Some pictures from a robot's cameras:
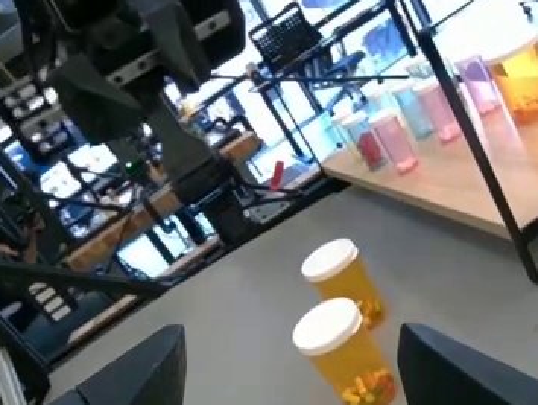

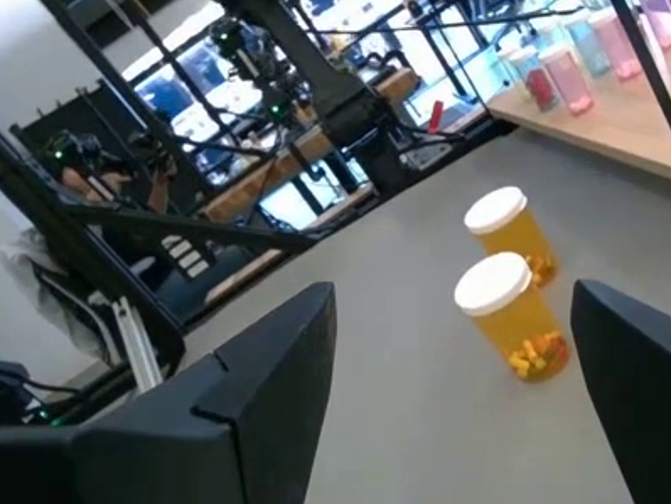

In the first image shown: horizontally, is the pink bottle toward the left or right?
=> Right
